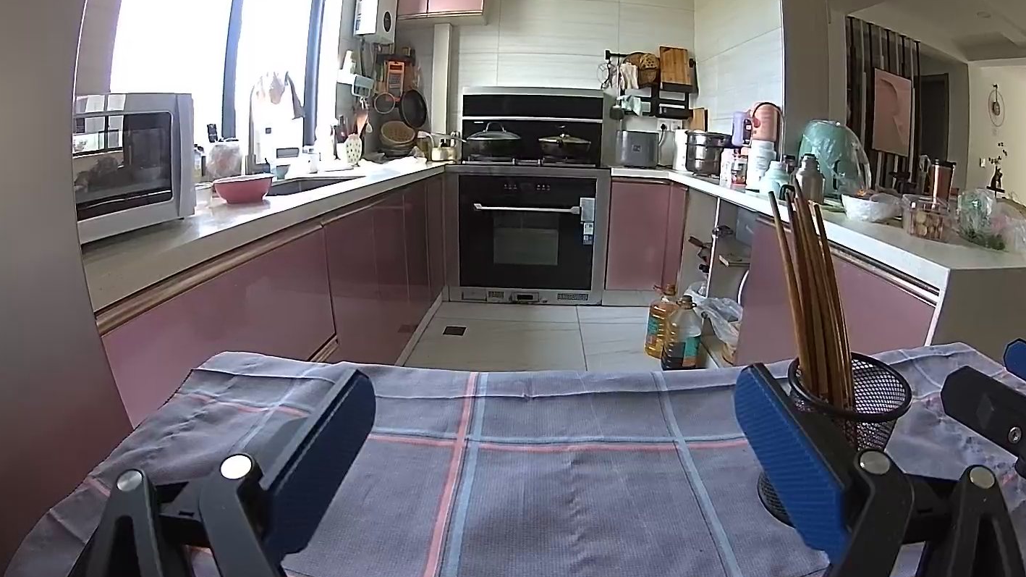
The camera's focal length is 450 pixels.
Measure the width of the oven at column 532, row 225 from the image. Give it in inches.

Somewhere near 33.1 inches.

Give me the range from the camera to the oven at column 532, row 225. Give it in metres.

Its depth is about 2.475 metres.

